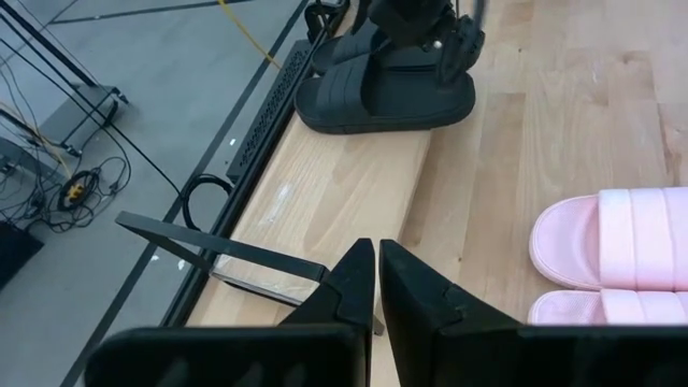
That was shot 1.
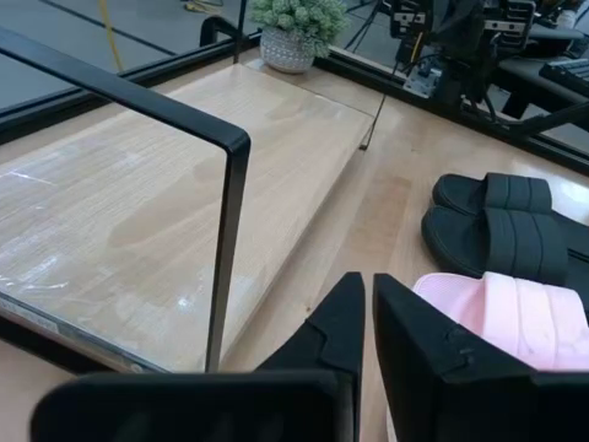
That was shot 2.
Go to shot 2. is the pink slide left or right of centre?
right
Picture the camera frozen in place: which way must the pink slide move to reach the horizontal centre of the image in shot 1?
left
